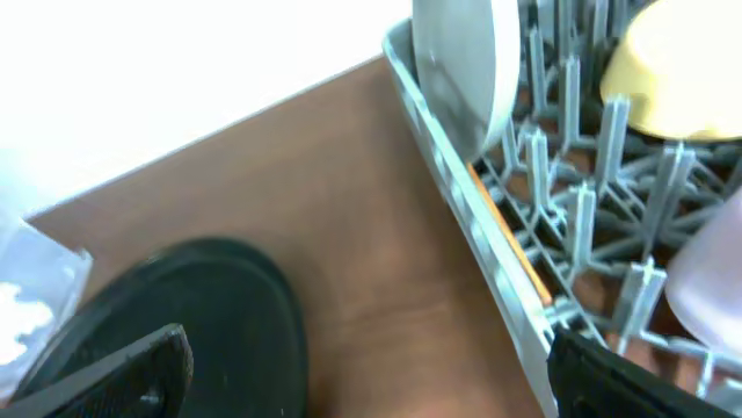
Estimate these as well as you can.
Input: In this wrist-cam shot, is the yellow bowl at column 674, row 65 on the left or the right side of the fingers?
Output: right
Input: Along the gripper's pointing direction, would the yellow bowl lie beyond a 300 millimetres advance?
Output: nope
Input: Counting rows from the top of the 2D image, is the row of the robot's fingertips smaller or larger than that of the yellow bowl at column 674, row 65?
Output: larger
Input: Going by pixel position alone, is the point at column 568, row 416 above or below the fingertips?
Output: below
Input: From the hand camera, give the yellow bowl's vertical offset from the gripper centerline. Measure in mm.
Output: up by 55 millimetres
